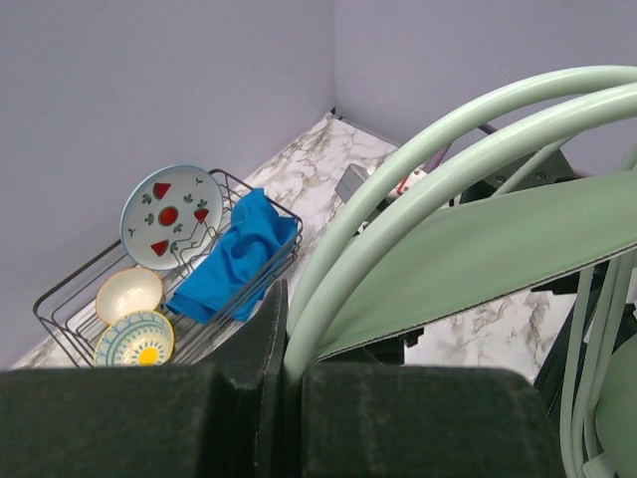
Input: Is the width of the patterned plate at (x=171, y=209) greater than 48 cm?
Output: no
Input: how far and which way, in camera directions (left/right, up/down, forward/back), is the patterned plate at (x=171, y=209) from the blue cloth at (x=257, y=234)?
Output: 16 cm left; 5 cm up; 4 cm forward
